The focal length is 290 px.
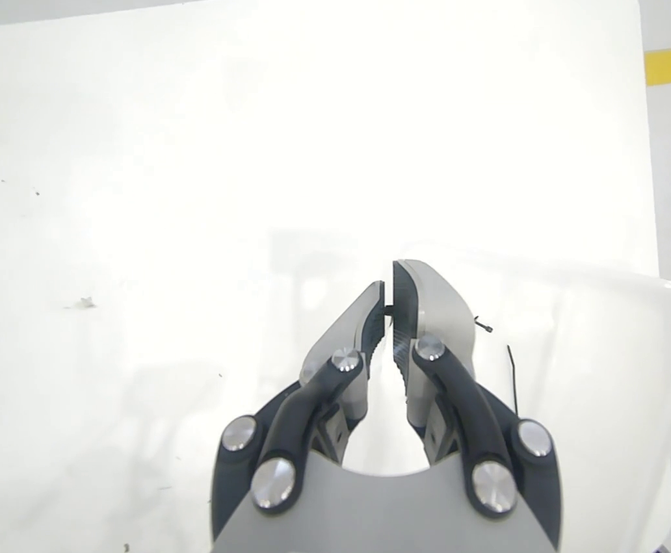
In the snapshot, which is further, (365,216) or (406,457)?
(406,457)

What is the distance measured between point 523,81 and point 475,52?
0.149 ft

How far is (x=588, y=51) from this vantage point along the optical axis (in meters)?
0.203

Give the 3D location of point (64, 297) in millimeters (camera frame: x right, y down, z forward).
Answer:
(-191, 16, 250)

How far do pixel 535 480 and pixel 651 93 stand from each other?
4.571 ft

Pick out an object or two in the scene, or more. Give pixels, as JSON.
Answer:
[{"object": "zip tie", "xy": [388, 311]}]

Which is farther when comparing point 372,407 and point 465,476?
point 372,407

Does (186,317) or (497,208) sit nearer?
(497,208)

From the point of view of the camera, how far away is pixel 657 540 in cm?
26.2

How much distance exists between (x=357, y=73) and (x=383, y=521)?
258 millimetres

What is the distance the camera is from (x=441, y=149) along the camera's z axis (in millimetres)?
221

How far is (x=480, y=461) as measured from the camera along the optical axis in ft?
0.193

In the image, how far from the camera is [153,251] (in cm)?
24.3

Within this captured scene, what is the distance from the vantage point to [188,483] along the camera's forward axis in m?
0.265

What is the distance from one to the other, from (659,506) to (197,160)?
55.8 centimetres

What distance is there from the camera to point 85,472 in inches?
10.48

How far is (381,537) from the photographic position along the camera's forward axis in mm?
60

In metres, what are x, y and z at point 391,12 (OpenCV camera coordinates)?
(0.043, -0.195, 0.211)
